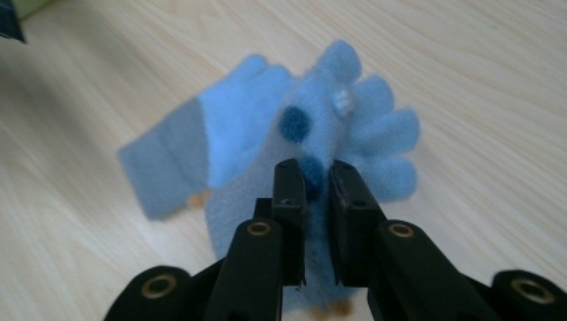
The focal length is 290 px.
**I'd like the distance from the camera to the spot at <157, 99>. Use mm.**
218 millimetres

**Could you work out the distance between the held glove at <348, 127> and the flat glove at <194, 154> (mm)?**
117 millimetres

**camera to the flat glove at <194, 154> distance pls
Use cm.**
18.9 centimetres

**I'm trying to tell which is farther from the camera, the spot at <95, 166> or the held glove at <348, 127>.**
the spot at <95, 166>

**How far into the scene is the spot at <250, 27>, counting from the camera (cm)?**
23.3 centimetres

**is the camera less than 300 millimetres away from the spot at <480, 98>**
yes

